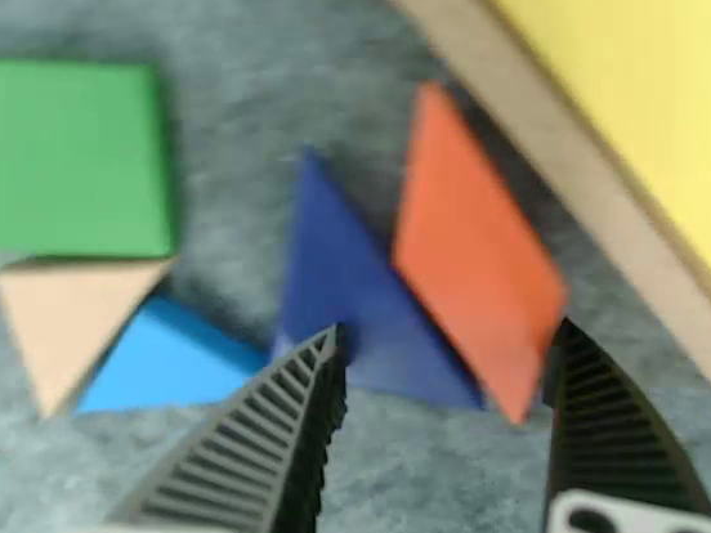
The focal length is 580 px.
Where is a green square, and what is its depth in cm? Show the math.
Position in the image: (81, 170)
Edges: (85, 65), (85, 255)
Size in the image = 255 − 65 = 190 px
Real size ≈ 3.5 cm
Distance from the camera = focal length × real size ÷ size in the image = 580 × 3.5 ÷ 190 = 10.7 cm
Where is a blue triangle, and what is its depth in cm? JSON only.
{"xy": [343, 280], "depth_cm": 11.5}
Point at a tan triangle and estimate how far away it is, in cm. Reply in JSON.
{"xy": [67, 308], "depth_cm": 11.4}
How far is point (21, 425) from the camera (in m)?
0.144
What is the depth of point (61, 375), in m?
0.119
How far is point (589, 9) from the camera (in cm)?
9.8
